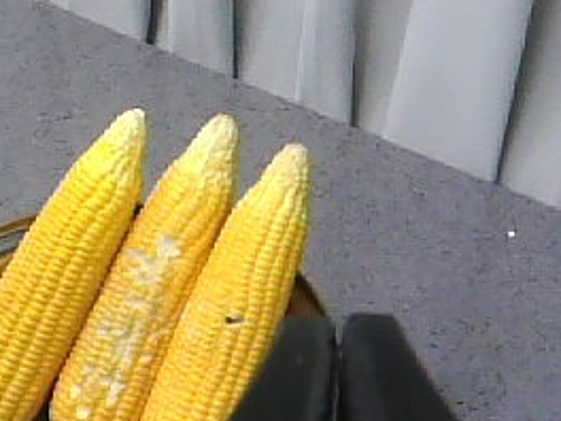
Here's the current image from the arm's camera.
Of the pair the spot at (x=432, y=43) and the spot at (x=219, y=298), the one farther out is the spot at (x=432, y=43).
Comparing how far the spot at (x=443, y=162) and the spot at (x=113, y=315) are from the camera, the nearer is the spot at (x=113, y=315).
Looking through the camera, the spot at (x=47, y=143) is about eight hundred thirty millimetres away.
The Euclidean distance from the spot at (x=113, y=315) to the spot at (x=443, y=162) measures three hundred eighty millimetres.
